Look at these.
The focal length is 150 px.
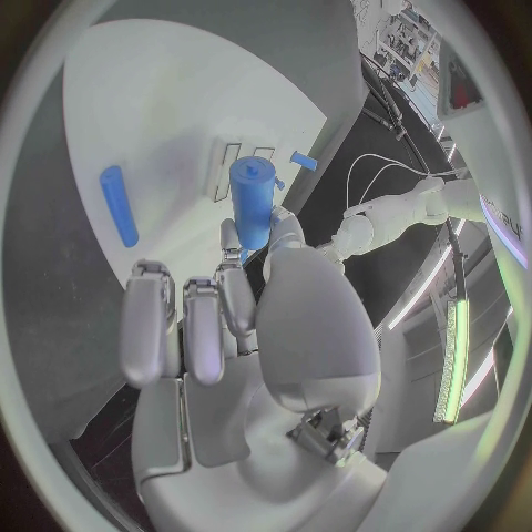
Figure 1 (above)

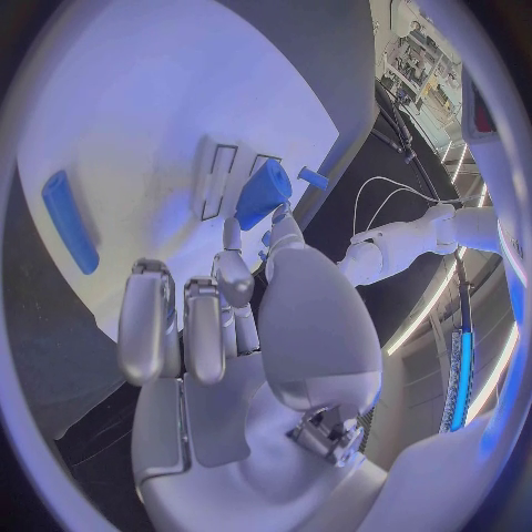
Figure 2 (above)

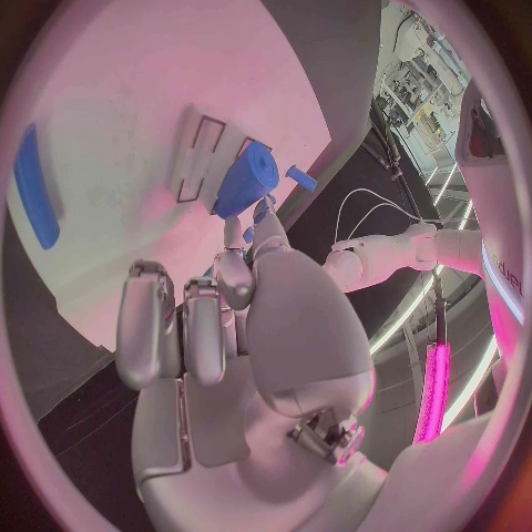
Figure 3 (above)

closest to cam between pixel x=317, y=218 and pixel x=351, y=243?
pixel x=351, y=243
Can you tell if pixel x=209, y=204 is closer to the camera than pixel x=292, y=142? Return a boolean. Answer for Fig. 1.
true
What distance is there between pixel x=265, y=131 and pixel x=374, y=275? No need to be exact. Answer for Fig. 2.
around 35 cm
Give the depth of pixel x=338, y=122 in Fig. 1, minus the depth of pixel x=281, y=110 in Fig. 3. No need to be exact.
21 cm
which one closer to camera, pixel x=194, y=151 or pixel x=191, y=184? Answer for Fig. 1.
pixel x=194, y=151
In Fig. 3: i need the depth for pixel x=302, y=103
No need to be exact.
around 12 cm
